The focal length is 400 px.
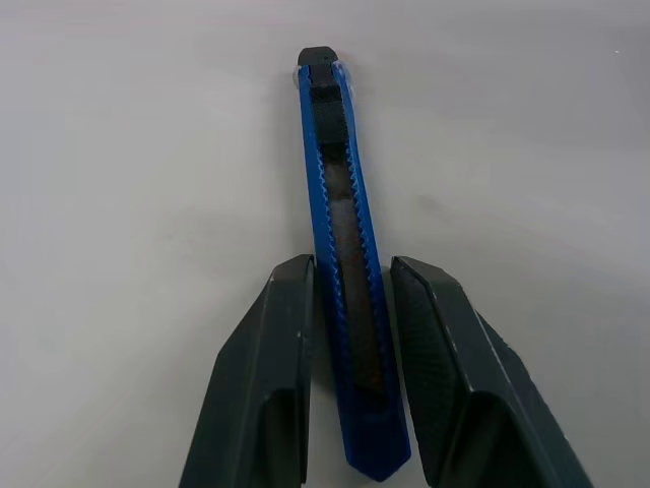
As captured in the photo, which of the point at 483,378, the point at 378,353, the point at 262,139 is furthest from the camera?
the point at 262,139

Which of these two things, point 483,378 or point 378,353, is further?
point 378,353

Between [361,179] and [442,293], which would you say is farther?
[361,179]

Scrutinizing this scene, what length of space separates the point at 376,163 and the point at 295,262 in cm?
4.4

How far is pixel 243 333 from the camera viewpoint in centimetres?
6.8

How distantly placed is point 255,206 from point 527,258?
0.238ft

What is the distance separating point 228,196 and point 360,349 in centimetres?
5.5

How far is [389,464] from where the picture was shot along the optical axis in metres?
0.08

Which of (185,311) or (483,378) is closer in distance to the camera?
(483,378)

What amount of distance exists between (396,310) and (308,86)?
0.207 feet

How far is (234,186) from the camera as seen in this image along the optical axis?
0.366ft

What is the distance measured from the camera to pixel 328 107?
10.4cm

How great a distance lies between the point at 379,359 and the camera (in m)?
0.09

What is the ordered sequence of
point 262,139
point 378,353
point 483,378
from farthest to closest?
point 262,139
point 378,353
point 483,378

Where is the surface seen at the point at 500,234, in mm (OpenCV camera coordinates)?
(46, -3, 104)

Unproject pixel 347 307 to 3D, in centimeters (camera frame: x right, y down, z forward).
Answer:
(0.5, 1.4, 8.8)

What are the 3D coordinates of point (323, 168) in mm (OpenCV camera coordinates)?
(0, -19, 100)

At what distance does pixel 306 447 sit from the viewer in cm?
6.9

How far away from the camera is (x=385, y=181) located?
11.2 centimetres

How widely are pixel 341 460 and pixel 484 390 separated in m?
0.05

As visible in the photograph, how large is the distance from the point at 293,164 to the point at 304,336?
0.06m

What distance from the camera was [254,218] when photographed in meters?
0.11

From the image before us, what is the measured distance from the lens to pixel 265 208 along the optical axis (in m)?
0.11
